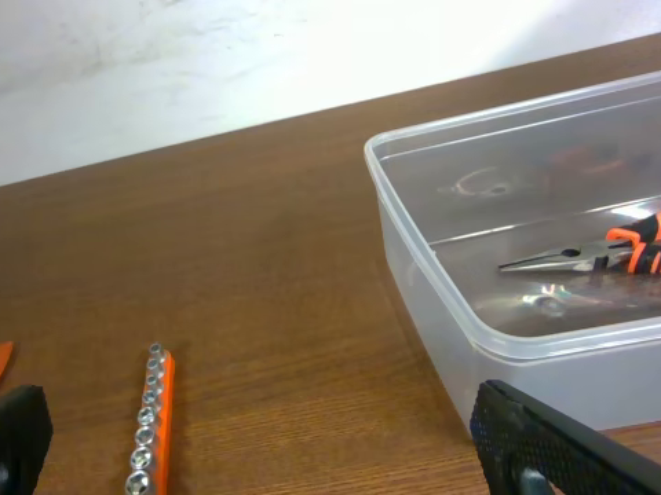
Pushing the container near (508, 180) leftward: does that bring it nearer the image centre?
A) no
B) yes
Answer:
B
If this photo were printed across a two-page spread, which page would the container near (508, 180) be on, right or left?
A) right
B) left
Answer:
A
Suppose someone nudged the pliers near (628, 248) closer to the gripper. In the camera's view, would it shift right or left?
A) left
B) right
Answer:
A
